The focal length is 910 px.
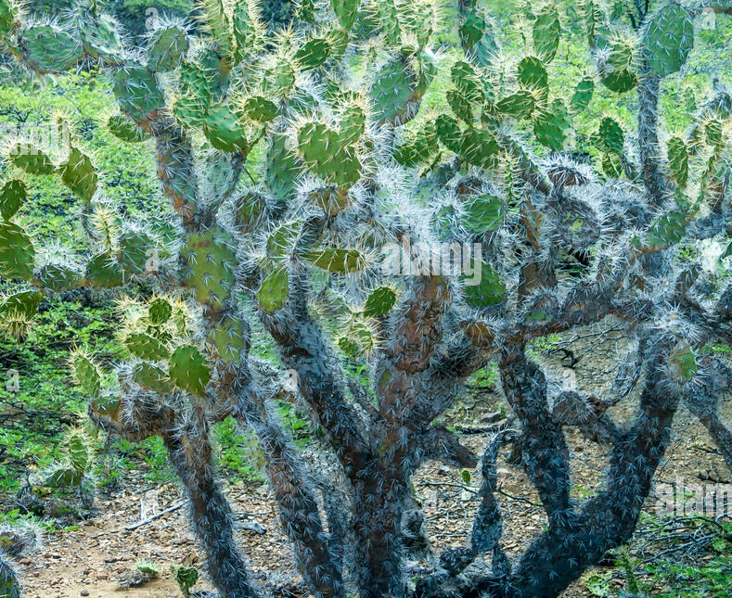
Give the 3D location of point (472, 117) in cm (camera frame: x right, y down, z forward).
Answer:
(36, -62, 308)

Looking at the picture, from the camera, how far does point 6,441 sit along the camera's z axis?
5.50 meters

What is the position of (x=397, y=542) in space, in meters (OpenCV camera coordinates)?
(0.12, 0.88, 3.29)

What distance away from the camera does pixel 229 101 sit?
292 cm

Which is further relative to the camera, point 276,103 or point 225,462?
point 225,462

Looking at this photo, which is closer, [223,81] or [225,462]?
[223,81]

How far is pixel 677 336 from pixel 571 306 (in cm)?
40

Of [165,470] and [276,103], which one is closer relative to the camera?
[276,103]

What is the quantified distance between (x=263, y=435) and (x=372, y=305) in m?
0.60

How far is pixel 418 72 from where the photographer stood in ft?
10.2

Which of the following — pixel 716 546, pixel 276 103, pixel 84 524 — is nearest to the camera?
pixel 276 103

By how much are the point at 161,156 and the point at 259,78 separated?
1.41ft

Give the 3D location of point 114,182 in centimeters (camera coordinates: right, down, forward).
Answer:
(-189, -88, 706)

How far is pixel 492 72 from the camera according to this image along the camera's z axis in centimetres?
351

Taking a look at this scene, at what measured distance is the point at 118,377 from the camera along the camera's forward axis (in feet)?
11.1

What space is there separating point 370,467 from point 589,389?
2.40 meters

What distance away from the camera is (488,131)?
10.00ft

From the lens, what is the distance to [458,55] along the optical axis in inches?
148

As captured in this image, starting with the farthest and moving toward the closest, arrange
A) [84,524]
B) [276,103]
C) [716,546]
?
[84,524], [716,546], [276,103]

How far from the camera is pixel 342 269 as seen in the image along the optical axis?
110 inches

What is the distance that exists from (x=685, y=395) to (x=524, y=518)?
171 cm

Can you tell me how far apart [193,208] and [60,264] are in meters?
0.47

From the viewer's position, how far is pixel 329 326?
12.4 feet
